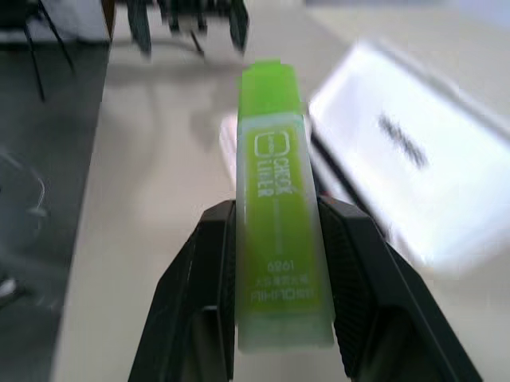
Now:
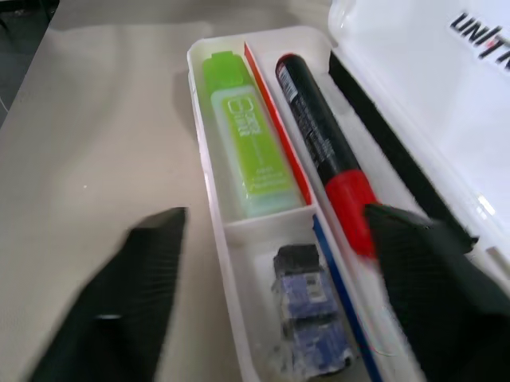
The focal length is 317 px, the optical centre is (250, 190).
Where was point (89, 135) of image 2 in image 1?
[139, 159]
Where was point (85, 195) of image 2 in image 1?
[142, 194]
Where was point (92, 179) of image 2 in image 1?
[146, 185]
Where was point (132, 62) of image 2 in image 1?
[164, 114]
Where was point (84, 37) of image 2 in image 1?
[126, 96]
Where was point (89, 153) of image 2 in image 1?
[141, 170]
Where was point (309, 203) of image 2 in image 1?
moved
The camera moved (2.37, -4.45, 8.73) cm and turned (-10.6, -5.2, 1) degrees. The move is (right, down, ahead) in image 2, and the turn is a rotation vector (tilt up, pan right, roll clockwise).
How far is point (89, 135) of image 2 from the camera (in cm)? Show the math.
Same point in image 1: (139, 159)
Lens distortion: small
Corrected for the turn = (139, 159) rotated by (10.6, 5.2, -1) degrees = (166, 101)
Disparity in x = 166 - 89 = 77 px
Pixels from centre = 166 - 250 = -84 px
Depth = (focal length × move right - pixels from centre × move ahead) / disparity = (317 × 2.37 - (-84) × 8.73) / 77 = (751.29 - (-733.32)) / 77 = 1484.61 / 77 = 19.3 cm
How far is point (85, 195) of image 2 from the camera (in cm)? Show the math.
Same point in image 1: (142, 194)
Lens distortion: small
Corrected for the turn = (142, 194) rotated by (10.6, 5.2, -1) degrees = (172, 137)
Disparity in x = 172 - 85 = 87 px
Pixels from centre = 172 - 250 = -78 px
Depth = (focal length × move right - pixels from centre × move ahead) / disparity = (317 × 2.37 - (-78) × 8.73) / 87 = (751.29 - (-680.94)) / 87 = 1432.23 / 87 = 16.5 cm
